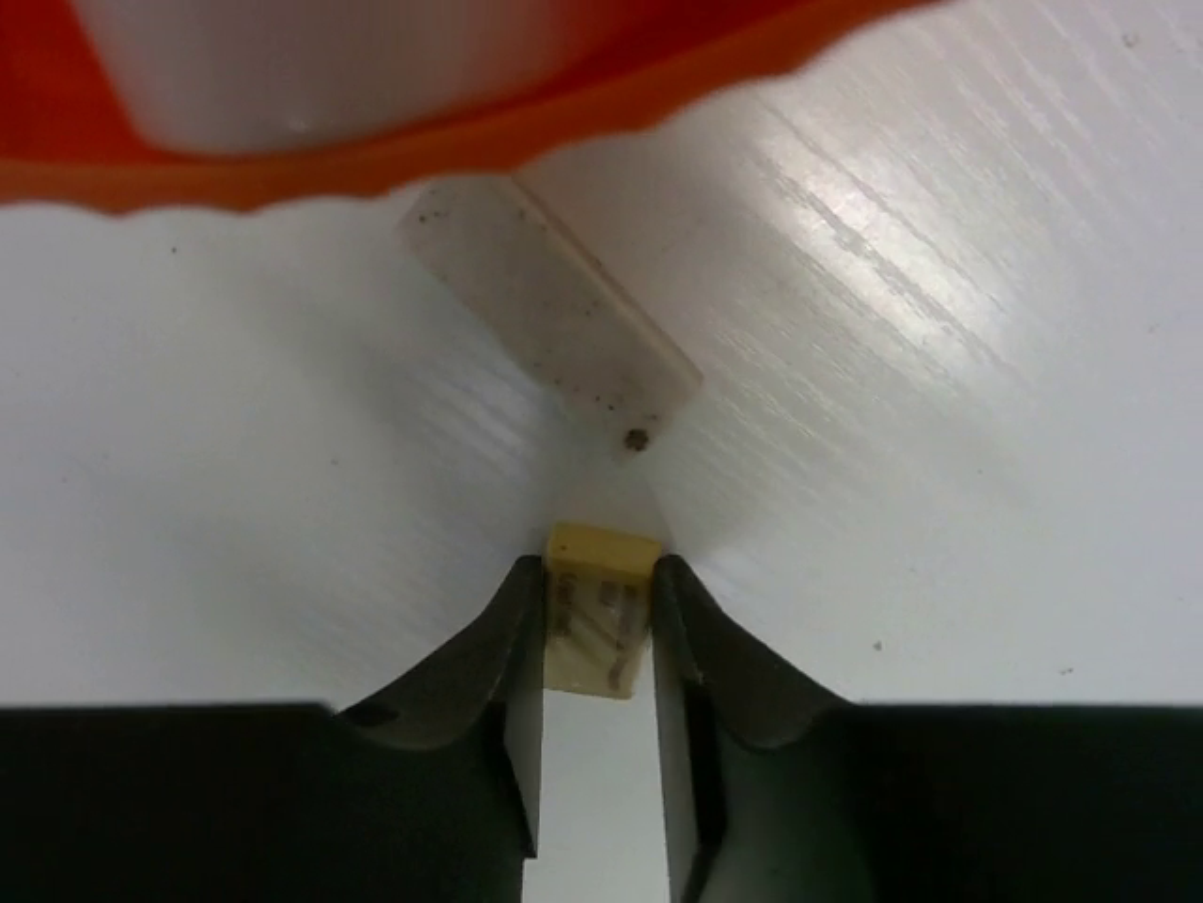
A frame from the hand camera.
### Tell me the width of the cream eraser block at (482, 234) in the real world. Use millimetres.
About 21 millimetres, judging by the image.

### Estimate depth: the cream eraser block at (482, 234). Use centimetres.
Maybe 11.8 centimetres.

